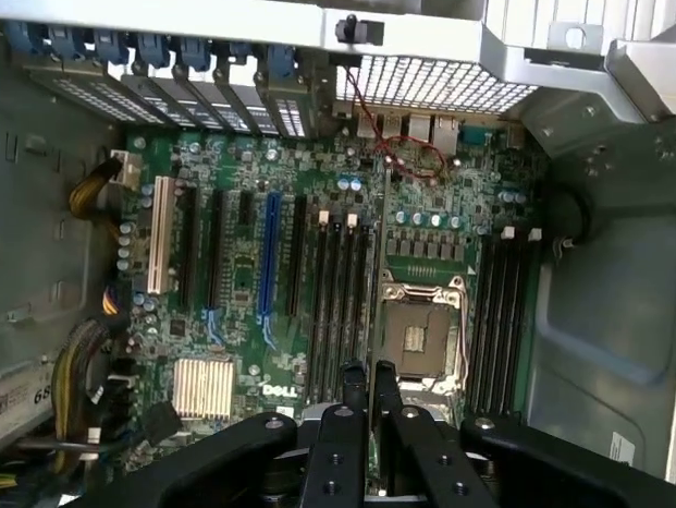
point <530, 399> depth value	12.8 inches
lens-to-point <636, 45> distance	7.1 inches
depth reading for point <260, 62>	8.4 inches
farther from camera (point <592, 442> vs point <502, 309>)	point <502, 309>
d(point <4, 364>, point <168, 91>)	6.8 inches
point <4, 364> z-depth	8.9 inches
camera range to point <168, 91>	9.2 inches
